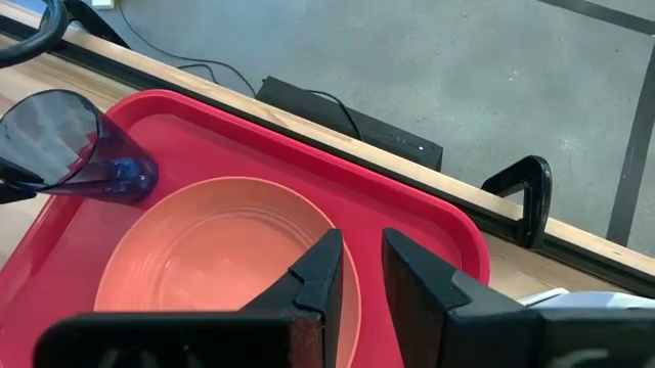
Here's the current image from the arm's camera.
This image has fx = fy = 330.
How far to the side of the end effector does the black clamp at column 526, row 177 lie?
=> 19.4cm to the right
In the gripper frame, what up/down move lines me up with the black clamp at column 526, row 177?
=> 6.0cm down
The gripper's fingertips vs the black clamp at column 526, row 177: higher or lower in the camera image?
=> Lower
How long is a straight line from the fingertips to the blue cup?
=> 30.2cm
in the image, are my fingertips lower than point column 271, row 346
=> No
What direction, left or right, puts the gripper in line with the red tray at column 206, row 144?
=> Left
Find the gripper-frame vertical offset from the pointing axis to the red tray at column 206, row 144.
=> 3.7cm down
